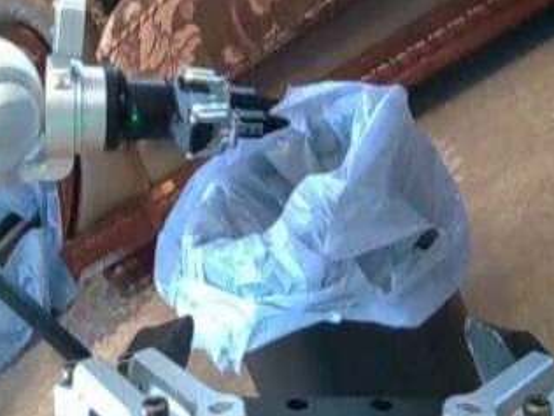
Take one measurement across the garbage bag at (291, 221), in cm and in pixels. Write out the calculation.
True size ~ 28.2 cm
Edges: (156, 253), (455, 183)
Apparent size = sqrt((455 - 156)**2 + (253 - 183)**2) = 307 px
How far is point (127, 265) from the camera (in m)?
1.339
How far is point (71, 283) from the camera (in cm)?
159.5
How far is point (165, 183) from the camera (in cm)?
125.8
